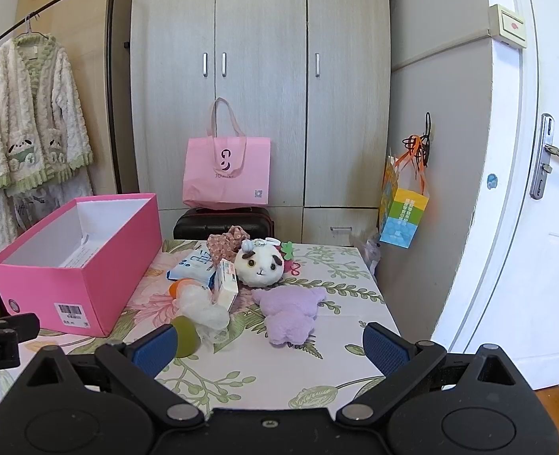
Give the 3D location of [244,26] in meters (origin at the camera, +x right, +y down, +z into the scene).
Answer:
(-0.125, -0.785, 0.952)

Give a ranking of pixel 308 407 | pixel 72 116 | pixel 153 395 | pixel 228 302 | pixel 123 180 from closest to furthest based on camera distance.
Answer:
pixel 153 395 < pixel 308 407 < pixel 228 302 < pixel 72 116 < pixel 123 180

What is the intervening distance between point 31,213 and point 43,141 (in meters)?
0.656

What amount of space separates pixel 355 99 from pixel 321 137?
0.704 feet

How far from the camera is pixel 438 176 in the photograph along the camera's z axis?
30.40 inches

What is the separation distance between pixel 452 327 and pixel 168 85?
1296mm

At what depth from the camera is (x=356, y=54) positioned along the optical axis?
1019 mm

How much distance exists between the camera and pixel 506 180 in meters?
0.549

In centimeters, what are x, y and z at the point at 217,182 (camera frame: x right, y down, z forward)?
(-22.5, -16.4, 105.4)

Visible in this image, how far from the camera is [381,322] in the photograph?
390mm

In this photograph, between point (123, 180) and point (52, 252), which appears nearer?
point (52, 252)

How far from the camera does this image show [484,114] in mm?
530

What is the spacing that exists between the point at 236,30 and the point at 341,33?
40.6cm

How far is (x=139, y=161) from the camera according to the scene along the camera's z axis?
1124 millimetres

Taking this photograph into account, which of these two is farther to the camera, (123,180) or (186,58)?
(123,180)

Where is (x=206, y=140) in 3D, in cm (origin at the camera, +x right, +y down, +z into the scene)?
(-27.0, -33.3, 106.5)

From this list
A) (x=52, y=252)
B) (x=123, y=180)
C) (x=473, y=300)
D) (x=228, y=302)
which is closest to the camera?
(x=228, y=302)

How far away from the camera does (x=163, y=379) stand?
0.912 ft

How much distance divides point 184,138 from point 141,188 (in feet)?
0.952

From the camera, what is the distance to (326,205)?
1268 mm

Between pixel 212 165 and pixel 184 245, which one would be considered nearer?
pixel 184 245

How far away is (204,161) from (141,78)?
1.511ft

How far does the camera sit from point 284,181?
1214mm
